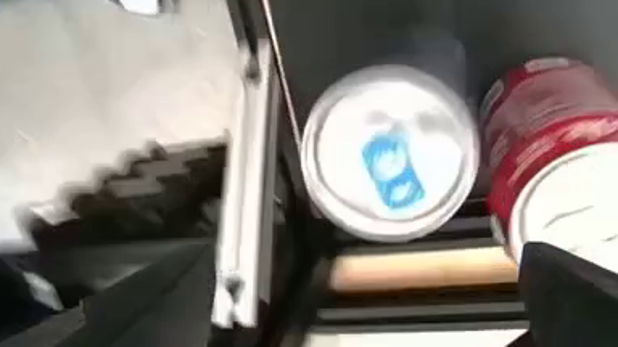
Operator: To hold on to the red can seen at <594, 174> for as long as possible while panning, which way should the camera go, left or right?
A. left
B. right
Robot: B
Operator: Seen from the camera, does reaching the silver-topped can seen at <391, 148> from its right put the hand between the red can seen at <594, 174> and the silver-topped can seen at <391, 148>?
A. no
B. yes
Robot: B
